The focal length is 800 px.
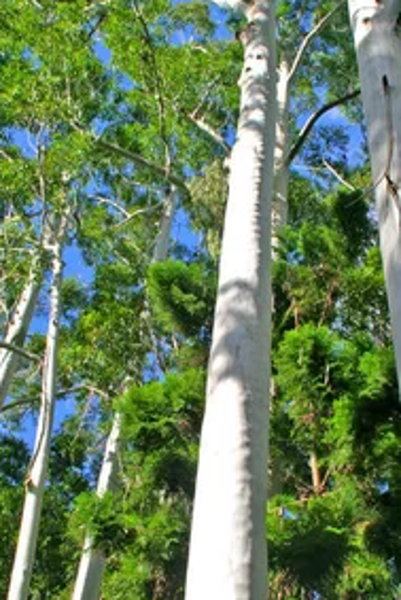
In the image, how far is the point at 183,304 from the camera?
24.1 feet

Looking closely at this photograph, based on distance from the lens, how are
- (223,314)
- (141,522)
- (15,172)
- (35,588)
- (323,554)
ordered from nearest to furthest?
(223,314) → (323,554) → (141,522) → (15,172) → (35,588)

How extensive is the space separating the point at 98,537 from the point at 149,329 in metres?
4.11

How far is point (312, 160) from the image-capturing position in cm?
1491

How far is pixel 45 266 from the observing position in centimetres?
1022

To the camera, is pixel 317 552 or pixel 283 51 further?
pixel 283 51

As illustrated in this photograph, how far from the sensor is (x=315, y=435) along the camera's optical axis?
5.86 m

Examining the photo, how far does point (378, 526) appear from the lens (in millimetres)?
5314

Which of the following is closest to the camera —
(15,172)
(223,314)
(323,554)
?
(223,314)

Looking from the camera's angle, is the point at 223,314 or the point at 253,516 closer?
the point at 253,516

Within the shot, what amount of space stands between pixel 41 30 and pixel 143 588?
6.99m

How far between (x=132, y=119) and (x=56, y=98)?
3.20 meters

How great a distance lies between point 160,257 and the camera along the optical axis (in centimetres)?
1229

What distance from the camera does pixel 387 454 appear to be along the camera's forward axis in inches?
211

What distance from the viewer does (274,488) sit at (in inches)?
259

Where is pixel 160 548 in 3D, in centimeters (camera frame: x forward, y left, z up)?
(596, 30, -188)

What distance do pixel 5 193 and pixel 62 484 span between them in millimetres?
5962

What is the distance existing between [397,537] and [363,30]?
126 inches

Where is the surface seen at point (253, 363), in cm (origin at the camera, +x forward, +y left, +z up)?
(351, -23, -28)

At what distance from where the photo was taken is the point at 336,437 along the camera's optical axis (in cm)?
548

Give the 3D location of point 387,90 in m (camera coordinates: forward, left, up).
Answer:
(3.67, -0.84, 0.94)

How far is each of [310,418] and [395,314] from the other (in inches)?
126

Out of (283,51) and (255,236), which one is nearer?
(255,236)
